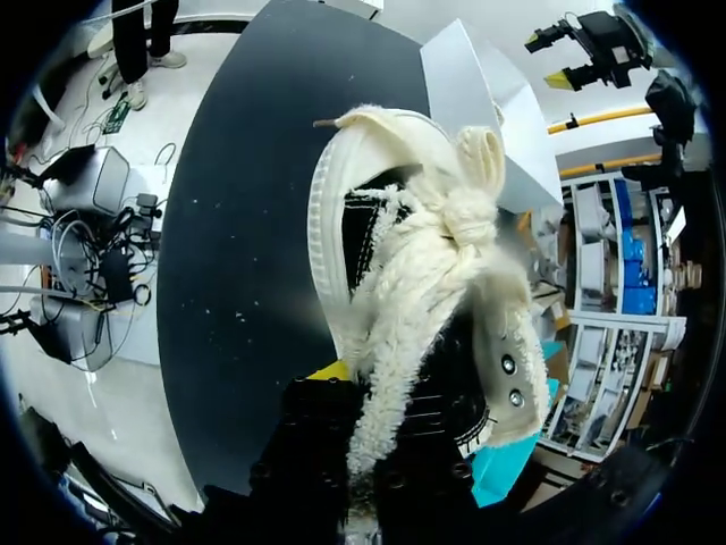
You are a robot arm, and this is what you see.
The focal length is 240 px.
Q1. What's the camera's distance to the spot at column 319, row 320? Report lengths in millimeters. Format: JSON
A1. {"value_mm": 283}

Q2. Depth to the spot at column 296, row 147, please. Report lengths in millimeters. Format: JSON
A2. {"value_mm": 267}

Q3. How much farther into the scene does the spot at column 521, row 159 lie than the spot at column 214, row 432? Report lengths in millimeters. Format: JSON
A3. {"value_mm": 263}

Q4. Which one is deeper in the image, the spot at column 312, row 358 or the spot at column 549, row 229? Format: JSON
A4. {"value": "spot at column 549, row 229"}

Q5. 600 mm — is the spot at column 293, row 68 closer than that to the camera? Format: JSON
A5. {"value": true}

